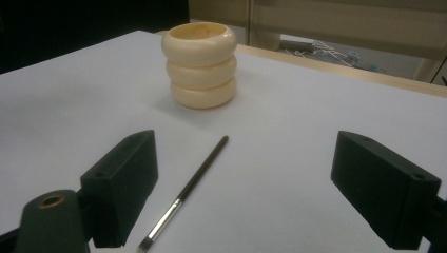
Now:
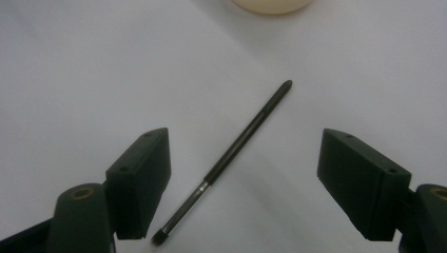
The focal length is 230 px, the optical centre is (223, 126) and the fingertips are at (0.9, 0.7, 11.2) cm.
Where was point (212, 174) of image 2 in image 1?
[183, 191]
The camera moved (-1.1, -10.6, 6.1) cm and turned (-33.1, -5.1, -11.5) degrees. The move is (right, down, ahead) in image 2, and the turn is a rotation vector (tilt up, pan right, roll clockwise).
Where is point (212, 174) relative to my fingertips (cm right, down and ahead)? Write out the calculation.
Same point in image 1: (183, 191)
Lens distortion: small
Without the rotation = (183, 191) rotated by (33.1, 5.1, 11.5) degrees = (205, 48)
Parallax in y = 48 - 174 = -126 px
Pixels from centre = 48 - 126 = -78 px
Depth = (focal length * move down - pixels from centre * move ahead) / parallax = (230 * (-10.6) - (-78) * 6.1) / (-126) = (-2438 - (-475.8)) / (-126) = -1962.2 / (-126) = 15.6 cm
Right of the camera = (x - centre x) * depth / focal length = (212 - 223) * 15.6 / 230 = -0.7 cm
Down from the camera = (y - centre y) * depth / focal length = (174 - 126) * 15.6 / 230 = 3.3 cm
Offset = (right, down, depth) - fingertips = (-0.7, 3.3, 15.6) - (0.9, 0.7, 11.2) = (-1.6, 2.6, 4.4) cm
Would closing now pinch that exact spot? no
